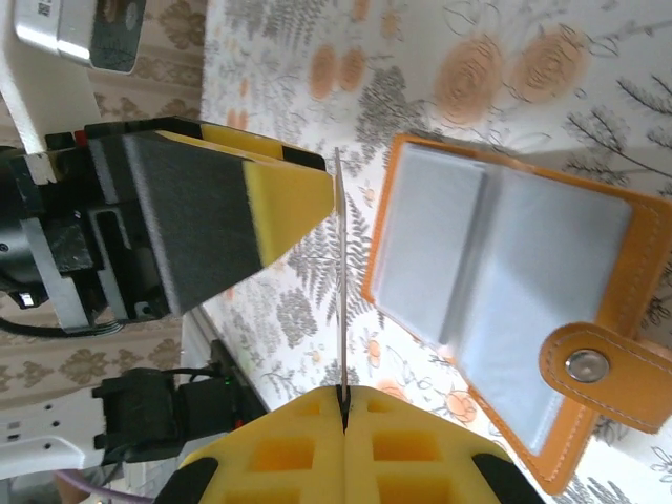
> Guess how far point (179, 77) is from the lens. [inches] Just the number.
25.1
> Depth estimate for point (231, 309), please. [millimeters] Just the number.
511
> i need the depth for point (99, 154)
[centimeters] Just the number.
12.1
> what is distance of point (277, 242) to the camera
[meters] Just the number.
0.135
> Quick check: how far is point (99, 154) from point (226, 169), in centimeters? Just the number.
3.8
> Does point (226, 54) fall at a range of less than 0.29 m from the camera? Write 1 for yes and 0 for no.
0
